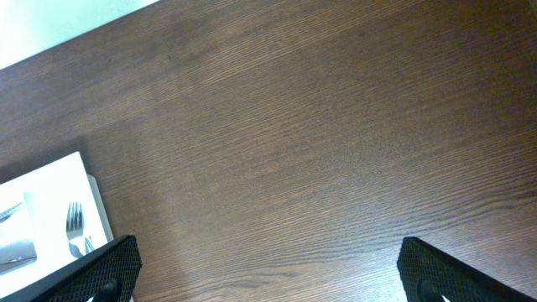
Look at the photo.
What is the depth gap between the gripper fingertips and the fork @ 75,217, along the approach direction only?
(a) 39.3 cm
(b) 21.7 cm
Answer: b
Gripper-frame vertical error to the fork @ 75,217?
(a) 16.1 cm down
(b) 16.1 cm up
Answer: a
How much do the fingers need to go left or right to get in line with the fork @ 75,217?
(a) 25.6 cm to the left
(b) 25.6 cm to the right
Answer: a
